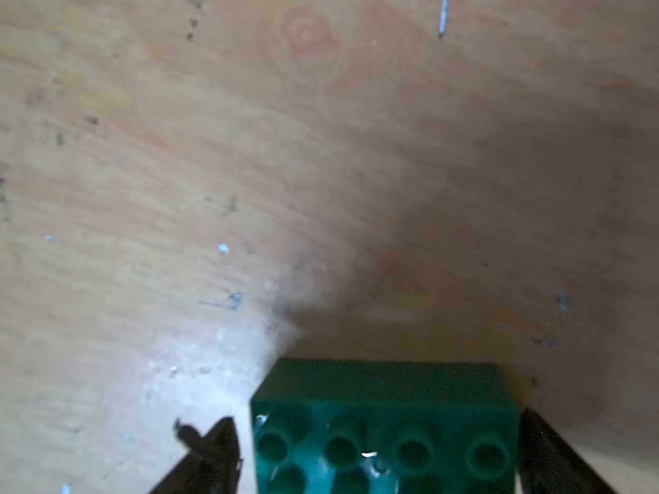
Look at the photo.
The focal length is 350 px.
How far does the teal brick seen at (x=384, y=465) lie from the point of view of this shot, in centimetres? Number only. 8
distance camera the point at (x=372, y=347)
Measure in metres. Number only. 0.10
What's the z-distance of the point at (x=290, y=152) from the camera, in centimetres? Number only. 9
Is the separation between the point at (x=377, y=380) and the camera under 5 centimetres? no
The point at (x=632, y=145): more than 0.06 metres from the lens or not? yes
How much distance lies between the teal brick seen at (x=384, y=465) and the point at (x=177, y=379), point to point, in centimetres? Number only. 6
